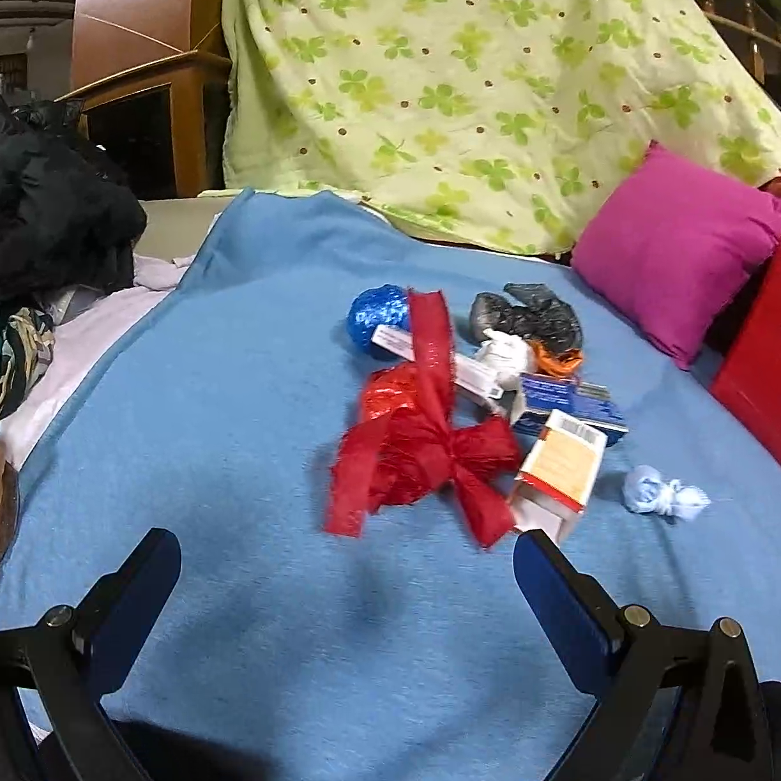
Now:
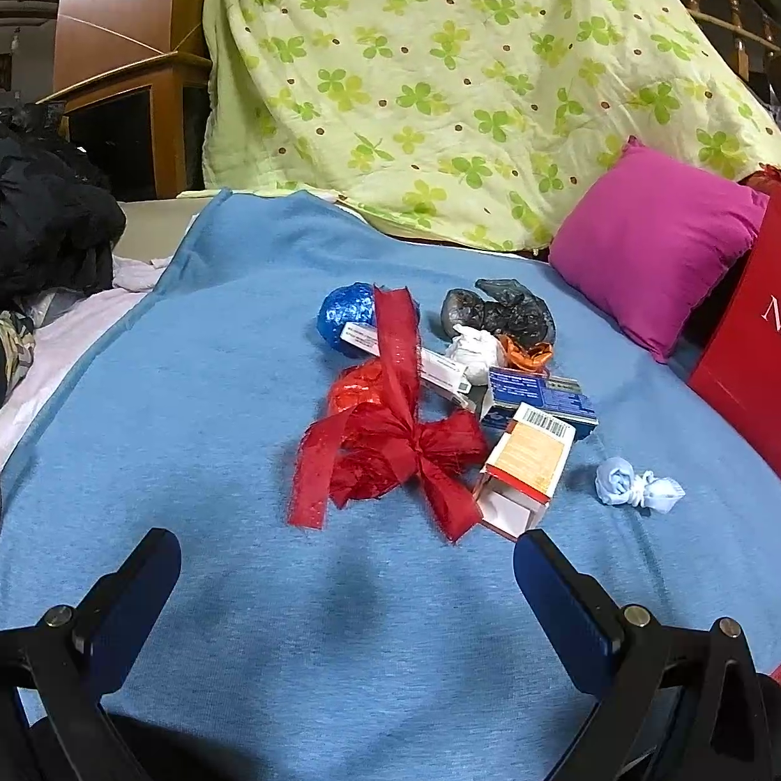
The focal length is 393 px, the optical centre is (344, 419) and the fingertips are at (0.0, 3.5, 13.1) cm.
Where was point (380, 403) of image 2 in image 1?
[414, 408]
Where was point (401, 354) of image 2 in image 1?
[435, 358]
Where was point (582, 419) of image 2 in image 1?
[611, 426]
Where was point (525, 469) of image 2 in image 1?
[558, 476]
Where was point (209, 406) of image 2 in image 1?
[237, 408]
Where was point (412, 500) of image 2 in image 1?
[446, 507]
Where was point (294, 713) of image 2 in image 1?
[322, 722]
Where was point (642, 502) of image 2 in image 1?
[669, 511]
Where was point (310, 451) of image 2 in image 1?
[348, 457]
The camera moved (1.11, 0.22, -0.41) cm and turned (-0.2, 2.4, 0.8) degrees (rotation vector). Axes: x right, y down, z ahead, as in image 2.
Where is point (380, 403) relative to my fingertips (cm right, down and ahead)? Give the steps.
In image 1: (414, 408)
Lens distortion: small
Corrected for the turn = (414, 408) rotated by (0.2, -2.4, -0.8) degrees = (397, 406)
Disparity in x = 397 - 380 = 17 px
Pixels from centre = 397 - 344 = 53 px
Depth = (focal length * move right - pixels from centre * move ahead) / disparity = (393 * 1.11 - 53 * (-0.41)) / 17 = (436.23 - (-21.73)) / 17 = 457.96 / 17 = 26.9 cm
Right of the camera = (x - centre x) * depth / focal length = (380 - 344) * 26.9 / 393 = 2.5 cm
Down from the camera = (y - centre y) * depth / focal length = (403 - 419) * 26.9 / 393 = -1.1 cm
From the fingertips = (right, down, depth) - fingertips = (2.5, -1.1, 26.9) - (0.0, 3.5, 13.1) = (2.5, -4.6, 13.8) cm
Between the fingers? no
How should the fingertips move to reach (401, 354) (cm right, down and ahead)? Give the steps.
In image 1: (435, 358)
Lens distortion: too large to triangulate
Depth by eye: about 26.5 cm
Right of the camera = (x - centre x) * depth / focal length = (401 - 344) * 26.5 / 393 = 3.8 cm
Down from the camera = (y - centre y) * depth / focal length = (354 - 419) * 26.5 / 393 = -4.4 cm
From the fingertips = (right, down, depth) - fingertips = (3.8, -4.4, 26.5) - (0.0, 3.5, 13.1) = (3.8, -7.9, 13.4) cm
Between the fingers? no
